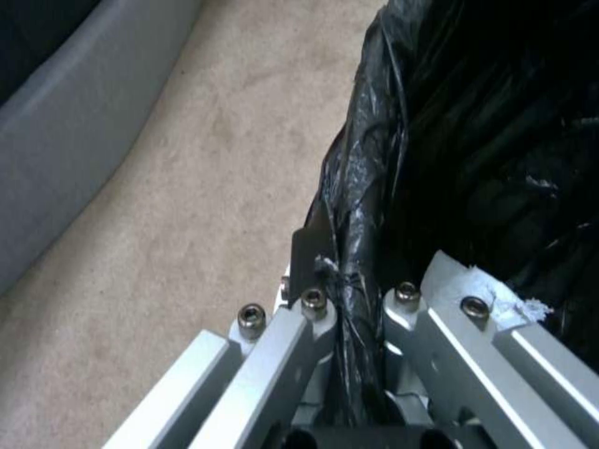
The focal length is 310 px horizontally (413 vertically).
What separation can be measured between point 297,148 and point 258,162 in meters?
0.08

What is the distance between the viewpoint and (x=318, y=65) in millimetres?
689

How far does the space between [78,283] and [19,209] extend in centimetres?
12.5

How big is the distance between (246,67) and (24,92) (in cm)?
42.0

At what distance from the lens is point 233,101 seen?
67.5 cm

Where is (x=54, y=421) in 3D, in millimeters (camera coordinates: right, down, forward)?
(-338, 200, 414)

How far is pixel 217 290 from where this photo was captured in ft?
1.53

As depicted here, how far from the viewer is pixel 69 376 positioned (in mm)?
439

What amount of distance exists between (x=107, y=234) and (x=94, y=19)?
0.962 feet

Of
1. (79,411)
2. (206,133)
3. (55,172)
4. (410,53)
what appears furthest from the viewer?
(206,133)

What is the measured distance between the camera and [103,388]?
42.5cm

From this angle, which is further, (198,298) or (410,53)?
(198,298)

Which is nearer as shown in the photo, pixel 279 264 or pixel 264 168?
pixel 279 264

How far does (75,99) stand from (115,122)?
85 mm

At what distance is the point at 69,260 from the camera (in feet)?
1.75

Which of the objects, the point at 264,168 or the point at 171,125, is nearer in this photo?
the point at 264,168

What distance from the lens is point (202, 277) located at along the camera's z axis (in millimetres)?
481

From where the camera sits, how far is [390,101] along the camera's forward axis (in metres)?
0.13

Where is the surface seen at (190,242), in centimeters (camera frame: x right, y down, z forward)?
(-18.4, 1.9, 51.4)

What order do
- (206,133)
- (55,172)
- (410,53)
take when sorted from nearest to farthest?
(410,53)
(55,172)
(206,133)

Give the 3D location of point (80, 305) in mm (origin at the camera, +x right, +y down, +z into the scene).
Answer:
(-356, 95, 490)

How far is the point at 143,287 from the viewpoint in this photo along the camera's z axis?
0.49 metres

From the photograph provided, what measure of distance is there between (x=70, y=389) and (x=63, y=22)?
443 millimetres
